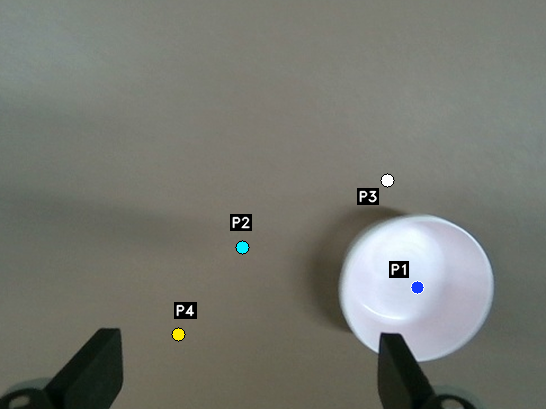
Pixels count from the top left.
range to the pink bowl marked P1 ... 38.0 centimeters.
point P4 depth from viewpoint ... 38.8 centimeters.
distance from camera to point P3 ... 37.2 centimeters.
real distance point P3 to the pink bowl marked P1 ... 9.7 centimeters.
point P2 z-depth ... 37.7 centimeters.
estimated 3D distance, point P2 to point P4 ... 9.7 centimeters.
